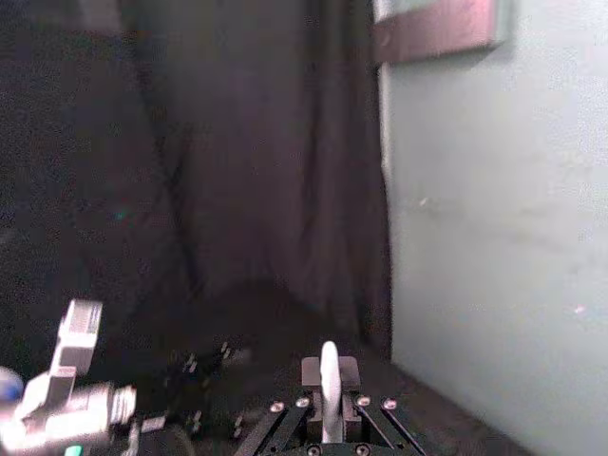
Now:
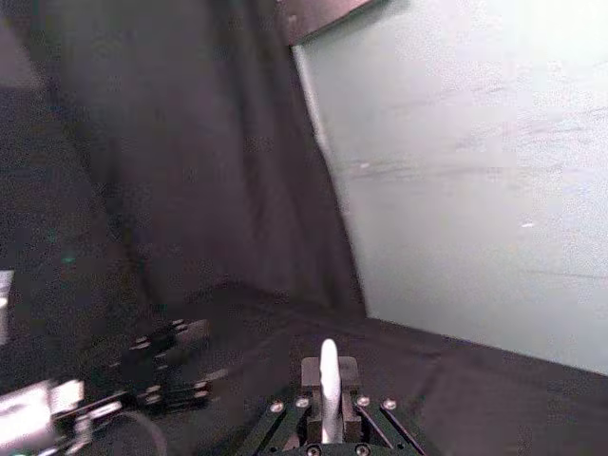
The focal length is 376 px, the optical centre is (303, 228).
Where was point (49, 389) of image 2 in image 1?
[109, 394]
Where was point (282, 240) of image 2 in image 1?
[326, 253]
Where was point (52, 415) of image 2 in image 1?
[109, 418]
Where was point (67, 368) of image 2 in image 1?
[111, 334]
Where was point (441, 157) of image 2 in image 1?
[505, 217]
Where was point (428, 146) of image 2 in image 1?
[495, 203]
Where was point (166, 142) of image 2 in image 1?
[237, 142]
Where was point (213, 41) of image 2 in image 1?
[301, 50]
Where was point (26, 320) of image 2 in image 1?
[84, 285]
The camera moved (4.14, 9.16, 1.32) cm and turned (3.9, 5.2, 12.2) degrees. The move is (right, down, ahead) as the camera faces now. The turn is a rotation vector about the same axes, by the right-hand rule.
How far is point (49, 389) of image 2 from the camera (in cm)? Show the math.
Same point in image 1: (109, 394)
Lens distortion: small
Corrected for the turn = (109, 394) rotated by (-3.9, -5.2, -12.2) degrees = (102, 480)
Disparity in y = 480 - 389 = 91 px
Pixels from centre = 480 - 228 = 252 px
Depth = (focal length * move down - pixels from centre * move ahead) / disparity = (376 * 9.16 - 252 * 1.32) / 91 = (3444.16 - 332.64) / 91 = 3111.52 / 91 = 34.2 cm
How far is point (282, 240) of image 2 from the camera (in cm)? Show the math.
Same point in image 1: (326, 253)
Lens distortion: small
Corrected for the turn = (326, 253) rotated by (-3.9, -5.2, -12.2) degrees = (300, 277)
Disparity in y = 277 - 240 = 37 px
Pixels from centre = 277 - 228 = 49 px
Depth = (focal length * move down - pixels from centre * move ahead) / disparity = (376 * 9.16 - 49 * 1.32) / 37 = (3444.16 - 64.68) / 37 = 3379.48 / 37 = 91.3 cm
